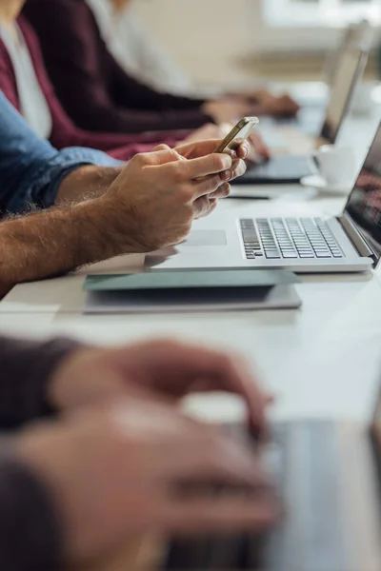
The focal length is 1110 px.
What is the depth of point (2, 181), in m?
1.476
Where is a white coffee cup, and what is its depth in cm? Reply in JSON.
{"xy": [336, 165], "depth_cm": 153.6}
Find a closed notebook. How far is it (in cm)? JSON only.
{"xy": [190, 290], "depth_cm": 111.5}
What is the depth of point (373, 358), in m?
1.005
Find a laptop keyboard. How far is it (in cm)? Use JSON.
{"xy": [289, 239], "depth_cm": 123.9}
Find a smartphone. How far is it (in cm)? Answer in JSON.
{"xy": [238, 134], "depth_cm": 121.9}
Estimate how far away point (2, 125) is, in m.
1.455
